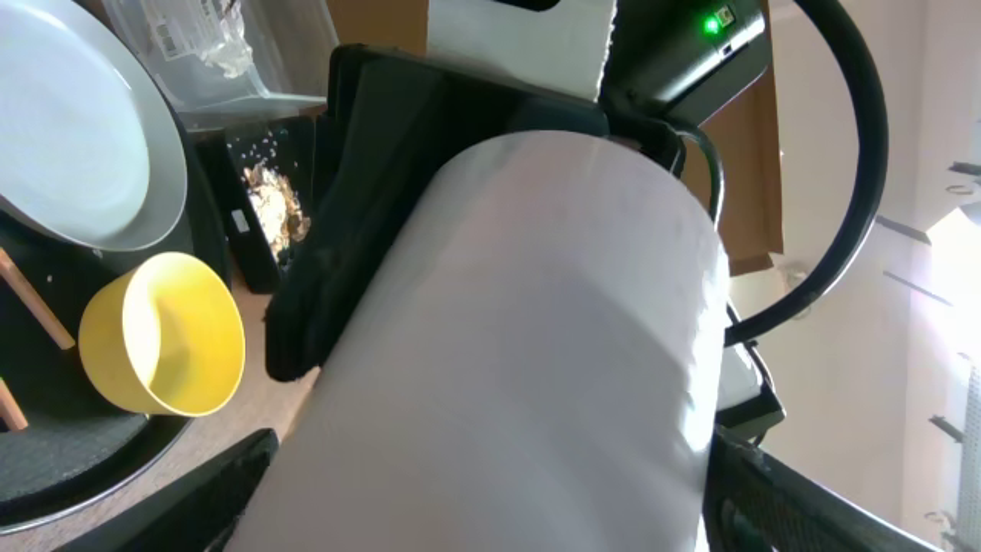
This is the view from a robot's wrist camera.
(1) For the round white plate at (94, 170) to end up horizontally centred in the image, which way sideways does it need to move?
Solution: right
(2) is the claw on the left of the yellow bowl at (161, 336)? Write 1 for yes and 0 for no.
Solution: 0
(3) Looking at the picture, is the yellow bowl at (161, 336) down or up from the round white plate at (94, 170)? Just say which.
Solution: down
